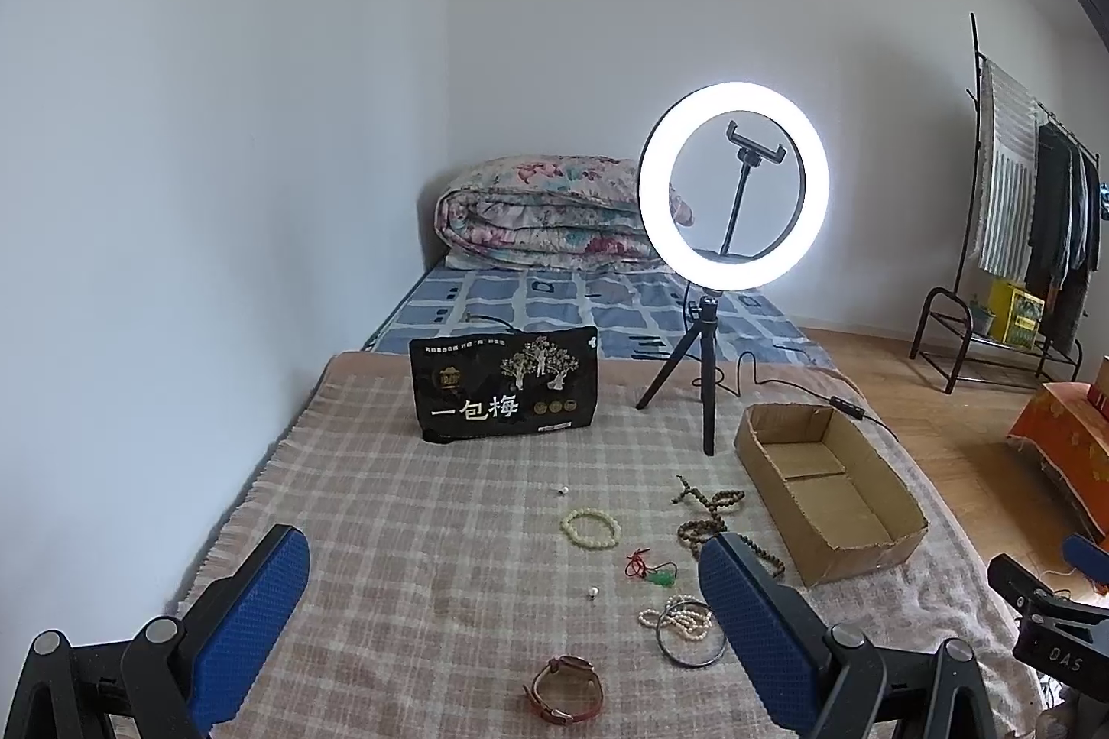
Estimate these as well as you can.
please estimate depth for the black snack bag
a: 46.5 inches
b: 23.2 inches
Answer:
b: 23.2 inches
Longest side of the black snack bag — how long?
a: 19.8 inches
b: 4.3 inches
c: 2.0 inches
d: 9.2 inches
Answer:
d: 9.2 inches
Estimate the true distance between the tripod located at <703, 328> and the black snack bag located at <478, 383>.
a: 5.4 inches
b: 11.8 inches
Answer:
b: 11.8 inches
